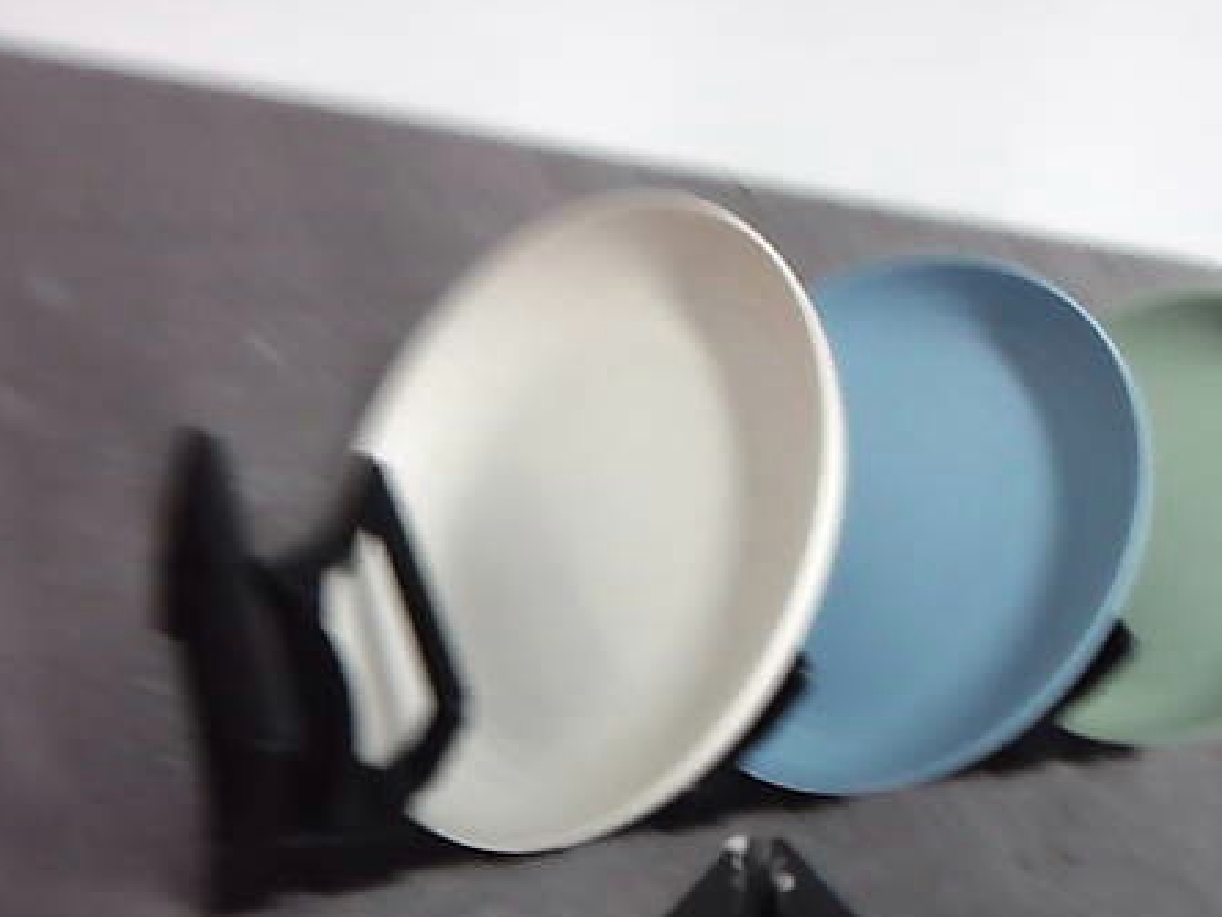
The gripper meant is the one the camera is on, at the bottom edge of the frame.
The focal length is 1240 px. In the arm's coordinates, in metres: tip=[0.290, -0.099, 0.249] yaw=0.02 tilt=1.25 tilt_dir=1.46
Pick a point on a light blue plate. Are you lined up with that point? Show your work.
Light blue plate: at (998, 437)
Spot straight below the gripper: below the image
Offset right in the image ~ 0.129 m
Offset up in the image ~ 0.306 m
Image right, in the arm's axes = (cos(yaw), sin(yaw)) = (cos(0.02), sin(0.02)) = (1.000, 0.020)
Image up, in the arm's axes = (-sin(yaw), cos(yaw)) = (-0.020, 1.000)
Move = offset right * image right + offset up * image up = 0.129 * (1.000, 0.020) + 0.306 * (-0.020, 1.000) = (0.123, 0.309) m
Target = tip + move = (0.290, -0.099) + (0.123, 0.309) = (0.413, 0.210) m
Distance to move = sqrt(0.123**2 + 0.309**2) = 0.333 m
Lined up (within 0.02 m)? 0.333 >= 0.02, so no
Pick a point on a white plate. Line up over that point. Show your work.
White plate: at (602, 435)
Spot straight below the gripper: below the image
Offset right in the image ~ -0.008 m
Offset up in the image ~ 0.270 m
Image right, in the arm's axes = (cos(yaw), sin(yaw)) = (cos(0.02), sin(0.02)) = (1.000, 0.020)
Image up, in the arm's axes = (-sin(yaw), cos(yaw)) = (-0.020, 1.000)
Move = offset right * image right + offset up * image up = -0.008 * (1.000, 0.020) + 0.270 * (-0.020, 1.000) = (-0.013, 0.270) m
Target = tip + move = (0.290, -0.099) + (-0.013, 0.270) = (0.277, 0.171) m
Distance to move = sqrt((-0.013)**2 + 0.270**2) = 0.270 m
Already lined up (within 0.02 m)? 0.270 >= 0.02, so no
